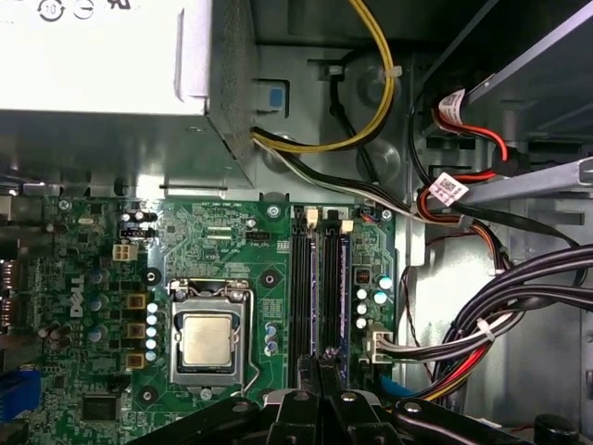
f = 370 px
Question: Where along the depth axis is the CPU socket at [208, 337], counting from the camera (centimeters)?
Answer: 22.6 centimeters.

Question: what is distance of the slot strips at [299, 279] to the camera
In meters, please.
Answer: 0.231 meters.

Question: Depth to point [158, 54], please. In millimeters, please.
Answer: 94 millimeters.

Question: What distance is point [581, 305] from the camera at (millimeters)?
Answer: 157 millimeters.

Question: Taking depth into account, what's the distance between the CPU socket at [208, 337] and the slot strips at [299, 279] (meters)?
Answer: 0.067 meters.

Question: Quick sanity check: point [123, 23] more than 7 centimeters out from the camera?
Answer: Yes.

